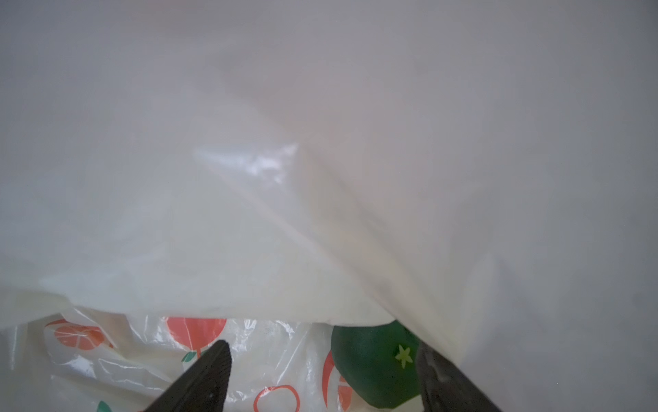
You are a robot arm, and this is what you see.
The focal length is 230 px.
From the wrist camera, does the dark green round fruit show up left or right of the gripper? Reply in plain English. The side of the gripper that the dark green round fruit is on is the right.
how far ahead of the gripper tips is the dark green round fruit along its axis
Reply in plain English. Along the gripper's pointing direction, the dark green round fruit lies ahead of the fingertips by 2.1 cm.
